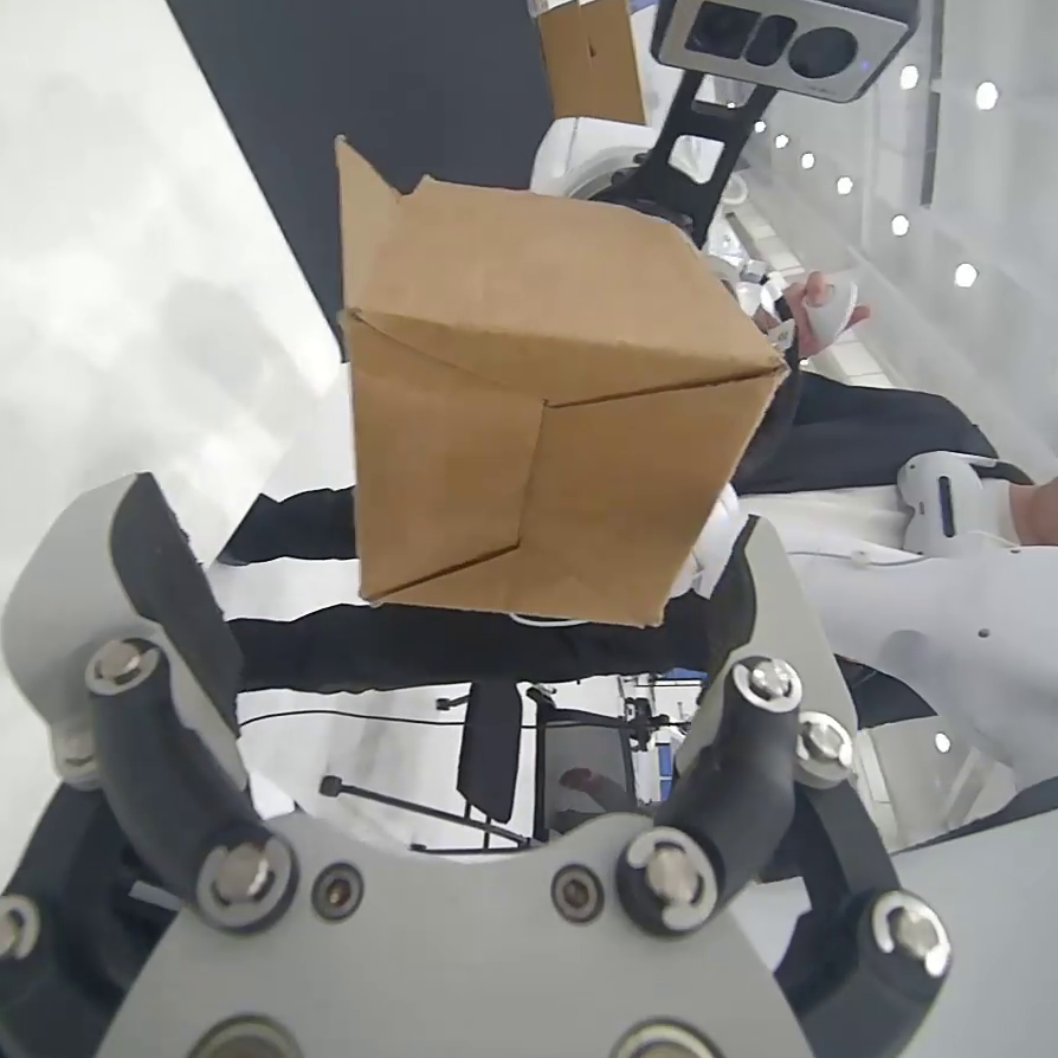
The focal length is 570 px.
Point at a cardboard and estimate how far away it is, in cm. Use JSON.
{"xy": [559, 382], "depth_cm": 10.8}
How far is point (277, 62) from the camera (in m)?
0.850
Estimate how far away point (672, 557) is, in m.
0.135
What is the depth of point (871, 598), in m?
0.385
